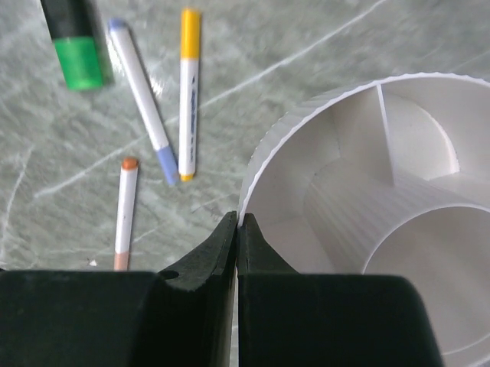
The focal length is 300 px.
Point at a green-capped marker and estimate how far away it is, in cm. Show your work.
Pixel: (66, 15)
Endpoints: (55, 47), (93, 38)
Apparent span = sqrt((93 - 55)^2 + (47 - 38)^2) = 39 px
True span ≈ 2.6 cm
Distance from the camera = focal length * true span / apparent span = 300 * 2.6 / 39 = 20.0 cm
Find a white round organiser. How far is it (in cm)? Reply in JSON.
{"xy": [368, 181], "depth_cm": 15.5}
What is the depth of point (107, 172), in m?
0.254
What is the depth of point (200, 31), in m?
0.206
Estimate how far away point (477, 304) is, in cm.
14.0
